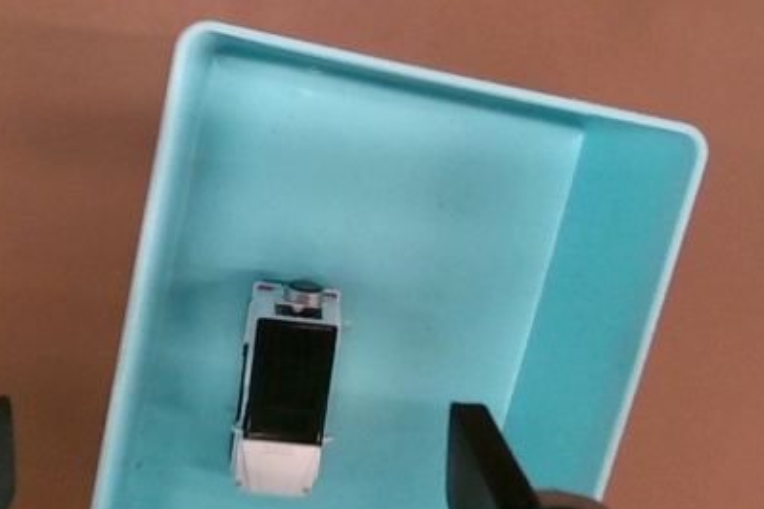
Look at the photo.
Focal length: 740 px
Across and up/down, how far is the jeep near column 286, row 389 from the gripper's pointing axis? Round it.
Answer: The sideways and vertical offset from the gripper's axis to the jeep near column 286, row 389 is 1 cm to the right and 9 cm down.
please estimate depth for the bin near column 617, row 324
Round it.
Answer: The estimated depth of the bin near column 617, row 324 from the camera is 37 cm.
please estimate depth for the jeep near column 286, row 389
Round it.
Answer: The estimated depth of the jeep near column 286, row 389 from the camera is 39 cm.
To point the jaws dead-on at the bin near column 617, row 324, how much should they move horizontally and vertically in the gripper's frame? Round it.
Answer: The sideways and vertical offset from the gripper's axis to the bin near column 617, row 324 is 18 cm to the right and 5 cm down.
